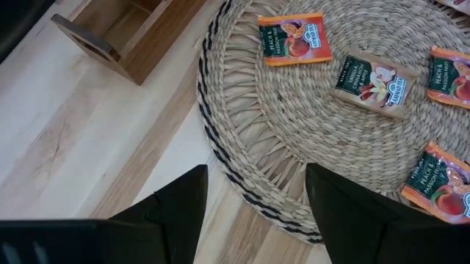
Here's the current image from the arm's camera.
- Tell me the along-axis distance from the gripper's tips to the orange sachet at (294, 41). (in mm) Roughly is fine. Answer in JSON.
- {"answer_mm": 189}
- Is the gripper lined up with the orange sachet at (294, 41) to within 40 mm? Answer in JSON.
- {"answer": false}
